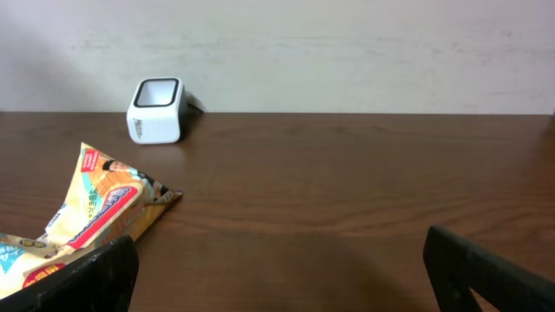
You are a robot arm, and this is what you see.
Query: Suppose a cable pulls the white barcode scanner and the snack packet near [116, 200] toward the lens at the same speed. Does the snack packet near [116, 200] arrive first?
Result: yes
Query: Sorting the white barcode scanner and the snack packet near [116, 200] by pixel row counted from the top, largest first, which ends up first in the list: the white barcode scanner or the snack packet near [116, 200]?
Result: the snack packet
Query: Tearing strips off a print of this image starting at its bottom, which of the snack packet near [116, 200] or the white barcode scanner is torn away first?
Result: the snack packet
